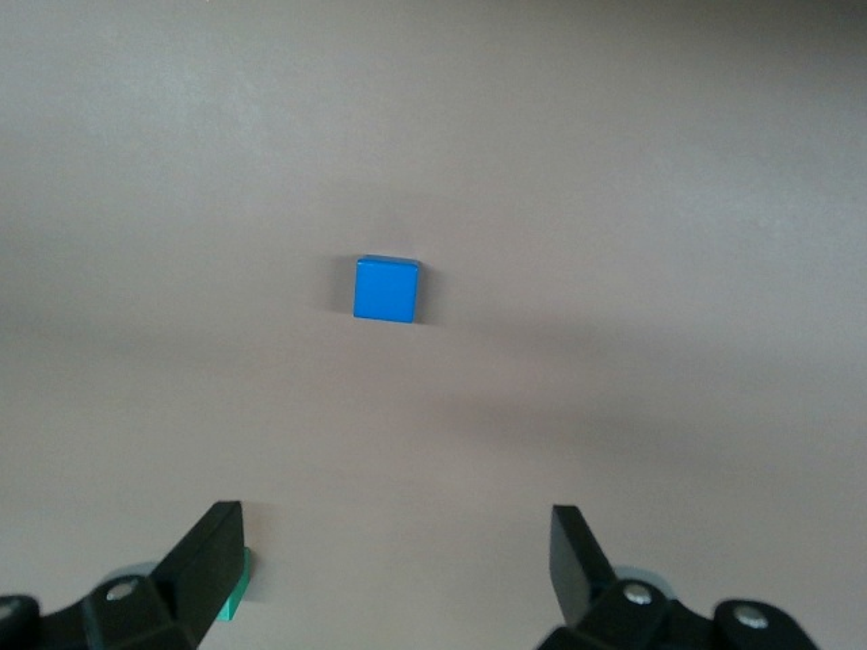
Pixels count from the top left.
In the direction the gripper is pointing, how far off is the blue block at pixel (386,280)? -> 28.0 centimetres
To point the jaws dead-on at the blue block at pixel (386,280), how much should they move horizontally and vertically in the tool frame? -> 2.8 centimetres to the left, 6.6 centimetres up
